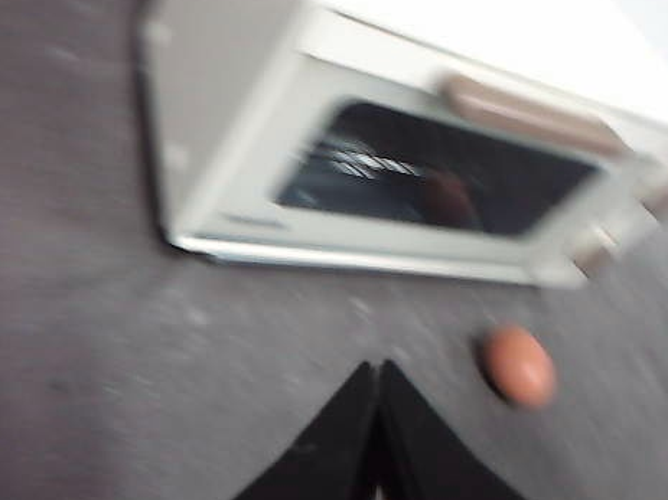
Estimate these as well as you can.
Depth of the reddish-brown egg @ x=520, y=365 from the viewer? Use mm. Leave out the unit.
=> 474
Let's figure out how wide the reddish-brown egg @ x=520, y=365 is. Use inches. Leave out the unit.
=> 2.4
